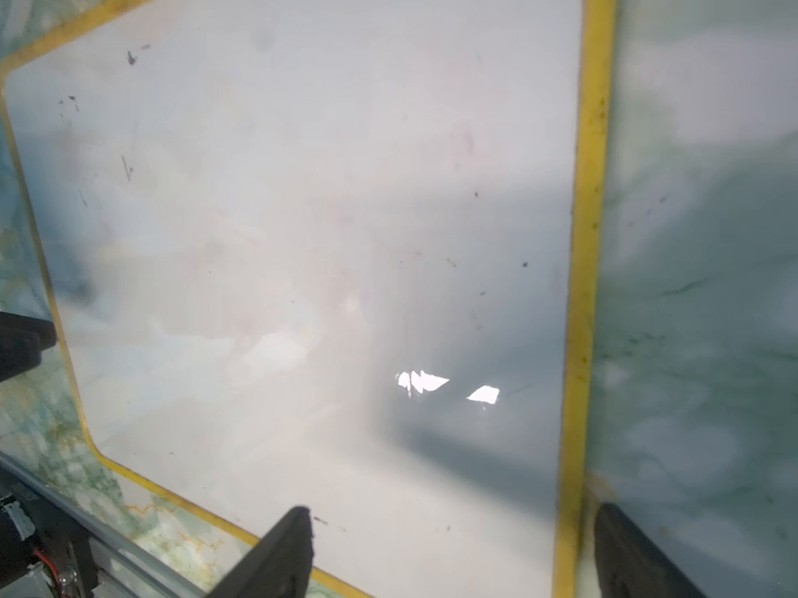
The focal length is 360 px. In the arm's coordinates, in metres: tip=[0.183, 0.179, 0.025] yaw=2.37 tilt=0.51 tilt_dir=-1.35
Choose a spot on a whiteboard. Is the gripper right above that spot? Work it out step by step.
Whiteboard: pixel (298, 170)
Spot straight below the gripper: (471, 481)
Error right in the image ≈ -0.060 m
Error up in the image ≈ 0.089 m
Image right, in the arm's axes = (cos(yaw), sin(yaw)) = (cos(2.37), sin(2.37)) = (-0.717, 0.697)
Image up, in the arm's axes = (-sin(yaw), cos(yaw)) = (-0.697, -0.717)
Move = error right × image right + error up × image up = -0.060 × (-0.717, 0.697) + 0.089 × (-0.697, -0.717) = (-0.019, -0.106) m
Target = tip + move = (0.183, 0.179) + (-0.019, -0.106) = (0.164, 0.073) m
Distance to move = √((-0.019)² + (-0.106)²) = 0.108 m
Lined up (within 0.02 m)? 0.108 ≥ 0.02, so no
